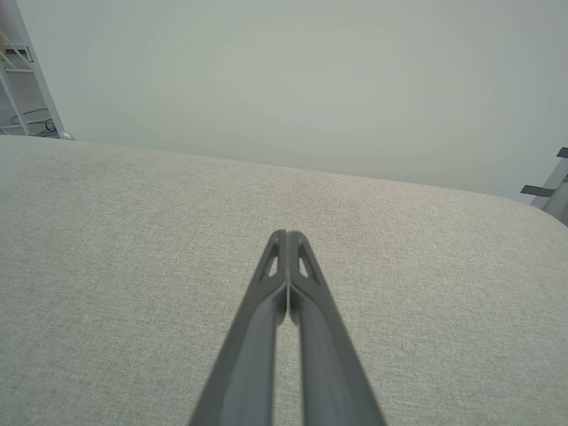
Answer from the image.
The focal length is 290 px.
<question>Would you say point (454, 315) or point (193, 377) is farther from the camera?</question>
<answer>That's point (454, 315).</answer>
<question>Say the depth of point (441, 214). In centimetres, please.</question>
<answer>The camera is 38.1 cm from point (441, 214).</answer>
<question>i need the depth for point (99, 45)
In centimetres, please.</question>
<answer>59.9 cm from the camera.</answer>
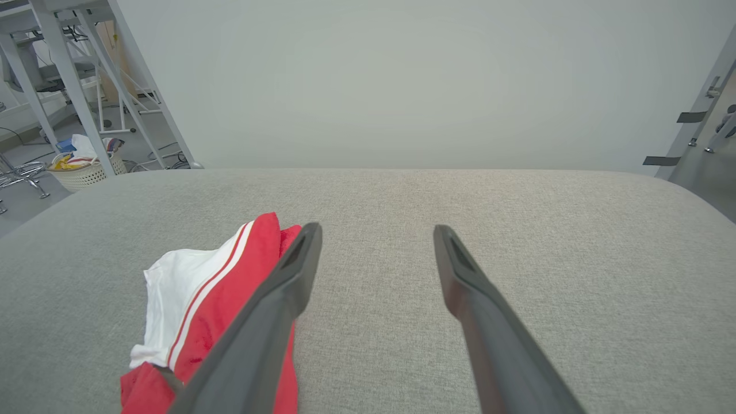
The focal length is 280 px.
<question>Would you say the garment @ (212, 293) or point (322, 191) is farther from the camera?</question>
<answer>That's point (322, 191).</answer>
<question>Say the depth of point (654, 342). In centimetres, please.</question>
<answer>The camera is 20.4 cm from point (654, 342).</answer>
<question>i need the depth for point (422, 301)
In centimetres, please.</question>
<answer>24.9 cm from the camera.</answer>
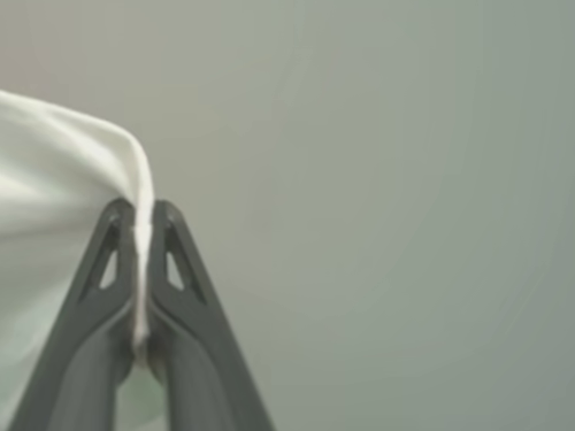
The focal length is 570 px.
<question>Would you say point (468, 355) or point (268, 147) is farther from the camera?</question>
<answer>That's point (468, 355).</answer>
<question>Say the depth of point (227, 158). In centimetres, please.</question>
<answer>The camera is 30.5 cm from point (227, 158).</answer>
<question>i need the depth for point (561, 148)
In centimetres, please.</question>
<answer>33.5 cm from the camera.</answer>
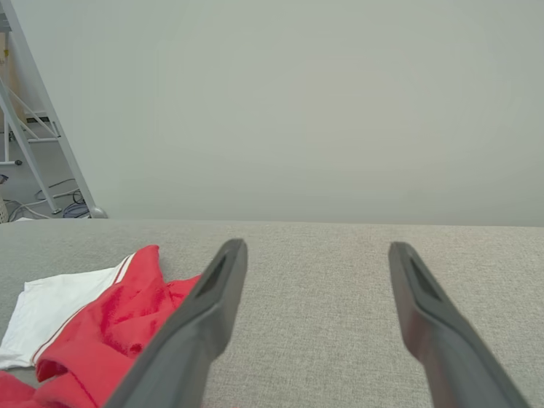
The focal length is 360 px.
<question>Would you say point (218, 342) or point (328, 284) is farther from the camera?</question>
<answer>That's point (328, 284).</answer>
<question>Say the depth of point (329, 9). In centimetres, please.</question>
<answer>The camera is 54.2 cm from point (329, 9).</answer>
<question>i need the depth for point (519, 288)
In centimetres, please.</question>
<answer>31.9 cm from the camera.</answer>
